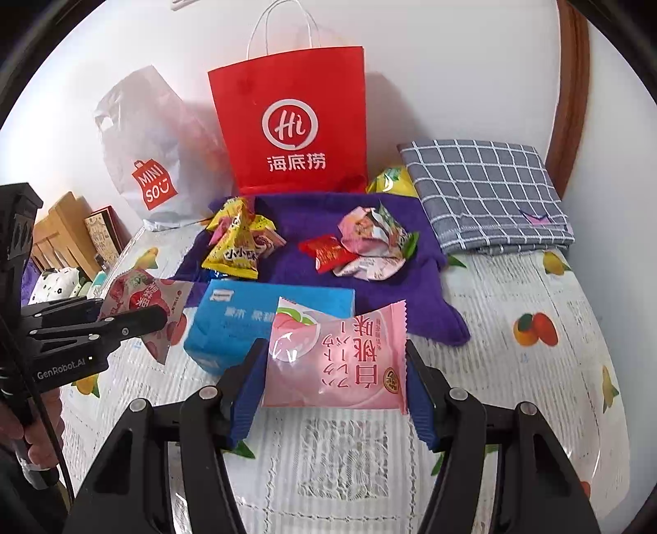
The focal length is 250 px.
### What's the distance to the pink peach packet at 336,357 from the camera position in millimetres?
around 102 millimetres

### How far apart are pixel 512,264 and pixel 309,174 in real space, point to point in millimetres?
around 354 millimetres

### Is the separation between pixel 412,354 and the camera under 130 millimetres? Answer yes or no.
yes

